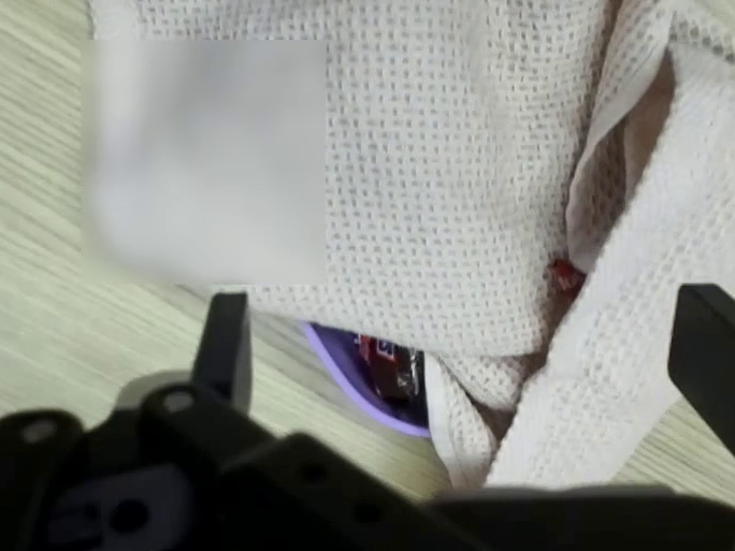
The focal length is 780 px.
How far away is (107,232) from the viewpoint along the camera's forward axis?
0.289m

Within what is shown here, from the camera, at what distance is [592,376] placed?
0.986 ft

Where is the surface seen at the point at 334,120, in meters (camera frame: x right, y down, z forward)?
(-0.012, -0.054, 0.269)

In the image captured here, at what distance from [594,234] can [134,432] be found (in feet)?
0.678

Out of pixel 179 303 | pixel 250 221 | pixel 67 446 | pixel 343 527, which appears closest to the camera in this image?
pixel 343 527

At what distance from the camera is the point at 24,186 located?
0.906ft

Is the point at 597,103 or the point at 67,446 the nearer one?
the point at 67,446

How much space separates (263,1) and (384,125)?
0.212ft

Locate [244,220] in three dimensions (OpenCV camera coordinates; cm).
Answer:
(-4.5, -2.0, 28.1)

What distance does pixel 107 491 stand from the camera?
0.102 metres

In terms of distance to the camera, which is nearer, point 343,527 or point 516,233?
point 343,527

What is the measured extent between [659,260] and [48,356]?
0.227 meters

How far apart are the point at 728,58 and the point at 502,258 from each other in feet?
0.361

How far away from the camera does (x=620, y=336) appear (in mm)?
293

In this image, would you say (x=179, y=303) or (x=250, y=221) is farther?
(x=179, y=303)

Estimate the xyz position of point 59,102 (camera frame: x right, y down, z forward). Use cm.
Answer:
(-11.0, -6.2, 27.1)

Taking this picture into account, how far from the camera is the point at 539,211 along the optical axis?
0.949 ft

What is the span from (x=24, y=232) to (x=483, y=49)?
17.8 centimetres

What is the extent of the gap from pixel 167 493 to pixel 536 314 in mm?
206

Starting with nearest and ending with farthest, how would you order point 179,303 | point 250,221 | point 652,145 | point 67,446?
point 67,446
point 652,145
point 250,221
point 179,303

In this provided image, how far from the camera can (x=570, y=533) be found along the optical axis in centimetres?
9.2

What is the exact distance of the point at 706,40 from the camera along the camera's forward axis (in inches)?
11.37

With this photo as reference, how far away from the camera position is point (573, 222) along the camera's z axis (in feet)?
0.941
